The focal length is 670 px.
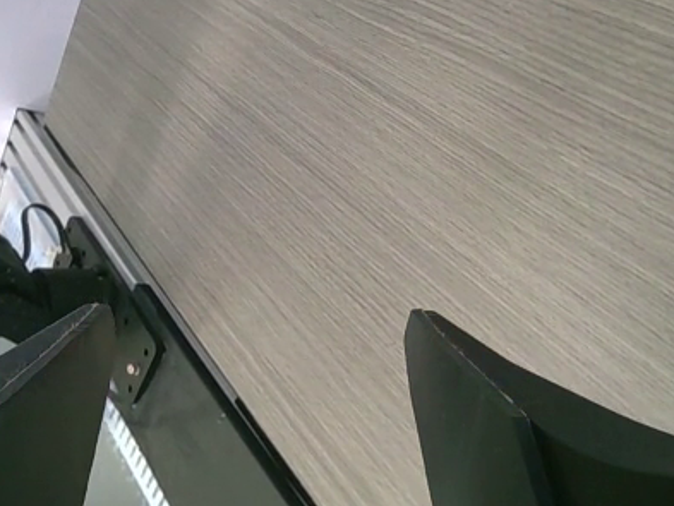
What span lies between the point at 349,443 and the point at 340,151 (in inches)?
6.86

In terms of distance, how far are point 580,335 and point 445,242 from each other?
83 millimetres

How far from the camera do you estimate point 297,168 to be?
437 mm

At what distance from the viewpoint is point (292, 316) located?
435mm

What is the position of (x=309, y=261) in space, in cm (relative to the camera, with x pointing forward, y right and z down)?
(42.7, -1.8, 0.5)

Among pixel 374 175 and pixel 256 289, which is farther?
pixel 256 289

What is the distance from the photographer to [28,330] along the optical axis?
1.665 ft

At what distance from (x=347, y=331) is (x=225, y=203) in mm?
146

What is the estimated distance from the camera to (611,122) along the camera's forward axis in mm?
305

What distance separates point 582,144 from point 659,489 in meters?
0.278

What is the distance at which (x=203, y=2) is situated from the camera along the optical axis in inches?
20.18

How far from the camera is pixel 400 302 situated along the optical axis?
378 millimetres

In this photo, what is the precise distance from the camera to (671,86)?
289mm

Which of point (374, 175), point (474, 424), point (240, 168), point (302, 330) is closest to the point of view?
point (474, 424)

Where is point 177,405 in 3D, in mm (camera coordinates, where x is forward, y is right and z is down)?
(514, -124, 118)

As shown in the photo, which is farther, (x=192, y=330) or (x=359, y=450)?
(x=192, y=330)

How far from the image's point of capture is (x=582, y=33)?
0.314 m

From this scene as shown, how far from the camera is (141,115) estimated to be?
22.41 inches

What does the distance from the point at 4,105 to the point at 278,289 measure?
503 mm

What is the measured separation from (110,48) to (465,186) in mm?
413

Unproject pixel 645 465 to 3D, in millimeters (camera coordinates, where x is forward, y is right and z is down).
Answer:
(64, 28, 19)

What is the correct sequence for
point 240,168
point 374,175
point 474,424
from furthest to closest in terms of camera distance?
point 240,168 → point 374,175 → point 474,424
